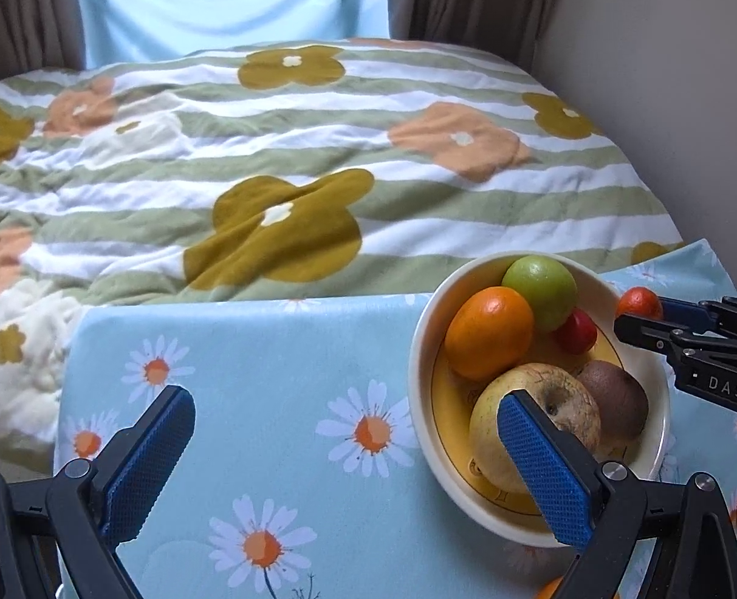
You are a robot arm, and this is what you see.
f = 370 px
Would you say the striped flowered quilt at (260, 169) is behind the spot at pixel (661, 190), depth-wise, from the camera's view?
no
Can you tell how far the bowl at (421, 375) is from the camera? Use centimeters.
20.5 cm
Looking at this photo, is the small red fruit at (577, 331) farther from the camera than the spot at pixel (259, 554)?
yes
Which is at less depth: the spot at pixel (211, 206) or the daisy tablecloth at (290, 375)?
the daisy tablecloth at (290, 375)
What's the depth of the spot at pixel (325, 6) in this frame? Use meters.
1.022 m
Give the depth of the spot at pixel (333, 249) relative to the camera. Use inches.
19.7 in
